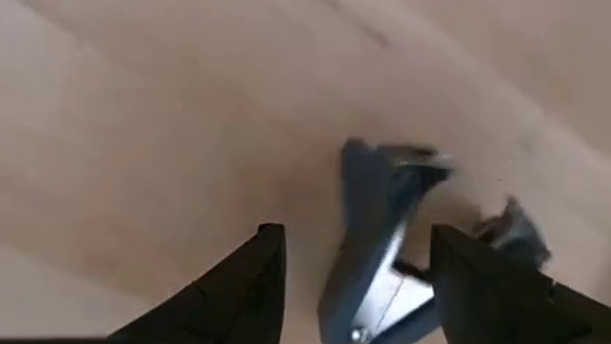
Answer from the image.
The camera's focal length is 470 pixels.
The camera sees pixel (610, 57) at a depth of 0.130 m.
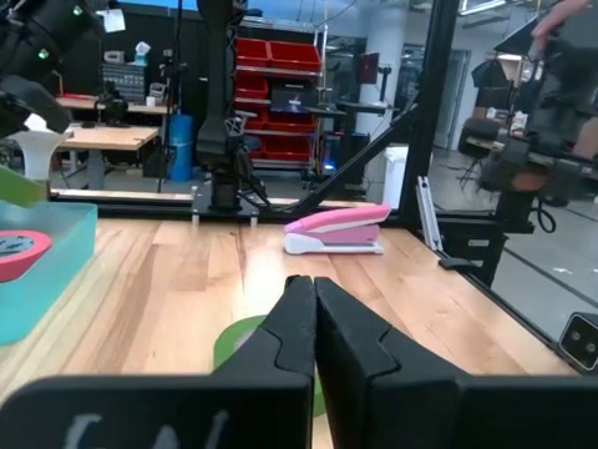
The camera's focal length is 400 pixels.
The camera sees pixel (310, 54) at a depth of 3.762 m.
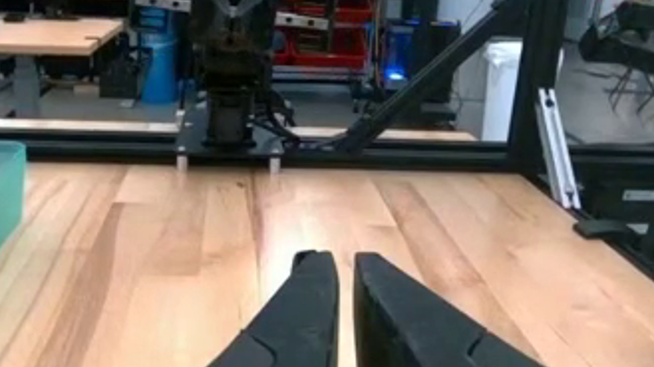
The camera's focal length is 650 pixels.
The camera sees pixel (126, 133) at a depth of 0.788 m.
